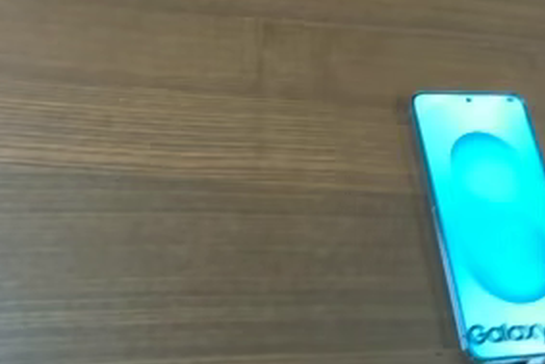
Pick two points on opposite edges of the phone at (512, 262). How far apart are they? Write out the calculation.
Physical size ≈ 14.5 cm
Edges: (472, 92), (534, 356)
Size in the image = sqrt((534 - 472)^2 + (356 - 92)^2) = 271 px
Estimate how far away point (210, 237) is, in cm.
28.8
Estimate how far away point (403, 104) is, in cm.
34.9
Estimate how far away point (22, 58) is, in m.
0.311
